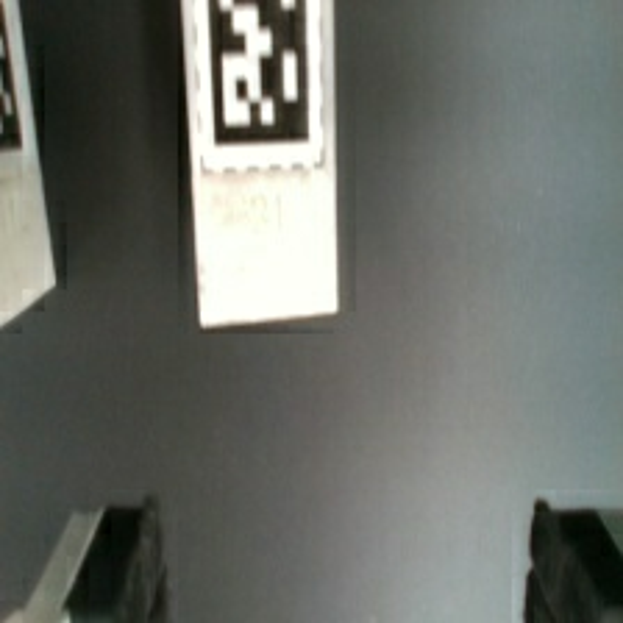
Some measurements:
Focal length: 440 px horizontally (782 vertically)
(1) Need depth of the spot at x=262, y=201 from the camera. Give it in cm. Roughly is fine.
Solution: 9
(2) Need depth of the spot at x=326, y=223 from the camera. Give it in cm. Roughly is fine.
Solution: 10
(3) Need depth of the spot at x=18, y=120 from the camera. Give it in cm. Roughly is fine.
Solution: 11
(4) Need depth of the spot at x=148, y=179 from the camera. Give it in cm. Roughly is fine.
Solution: 12
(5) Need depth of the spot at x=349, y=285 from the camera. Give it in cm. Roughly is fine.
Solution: 13
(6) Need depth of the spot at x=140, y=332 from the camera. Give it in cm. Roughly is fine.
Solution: 13
